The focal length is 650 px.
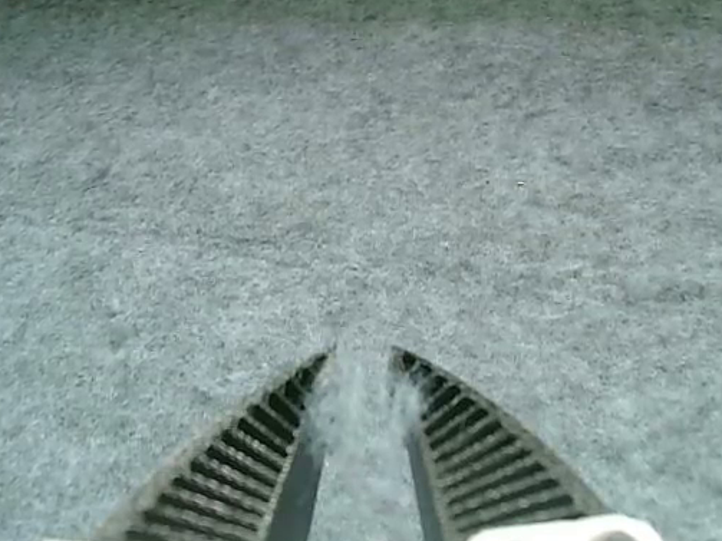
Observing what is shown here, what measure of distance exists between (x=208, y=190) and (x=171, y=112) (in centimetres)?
5.8

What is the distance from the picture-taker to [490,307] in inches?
8.29

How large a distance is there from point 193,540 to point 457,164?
0.188 meters

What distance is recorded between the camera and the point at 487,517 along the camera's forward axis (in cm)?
8.9

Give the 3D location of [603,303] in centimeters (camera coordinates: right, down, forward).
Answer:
(7.7, 1.0, 20.4)

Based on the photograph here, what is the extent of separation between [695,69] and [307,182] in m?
0.160

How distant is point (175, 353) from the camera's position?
223 mm

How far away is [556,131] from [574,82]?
29 millimetres

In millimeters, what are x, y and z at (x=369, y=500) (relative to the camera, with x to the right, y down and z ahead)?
(2, 64, 183)

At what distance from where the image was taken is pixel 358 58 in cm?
29.6

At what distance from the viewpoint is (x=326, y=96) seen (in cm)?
28.4

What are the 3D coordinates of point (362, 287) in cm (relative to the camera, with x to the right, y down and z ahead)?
(0.1, 0.6, 22.4)

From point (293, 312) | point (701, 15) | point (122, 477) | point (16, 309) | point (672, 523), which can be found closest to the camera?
point (672, 523)

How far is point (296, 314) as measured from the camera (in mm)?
223

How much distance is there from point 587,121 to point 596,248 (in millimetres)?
61

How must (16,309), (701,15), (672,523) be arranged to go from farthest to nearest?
(701,15) > (16,309) > (672,523)

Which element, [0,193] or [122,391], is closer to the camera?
[122,391]

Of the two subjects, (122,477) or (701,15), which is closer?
(122,477)

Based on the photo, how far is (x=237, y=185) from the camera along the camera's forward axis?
263 mm

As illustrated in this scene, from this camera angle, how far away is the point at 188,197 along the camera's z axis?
26.5cm

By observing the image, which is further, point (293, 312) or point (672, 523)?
point (293, 312)

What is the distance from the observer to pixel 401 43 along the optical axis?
0.296 m

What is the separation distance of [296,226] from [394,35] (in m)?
0.115
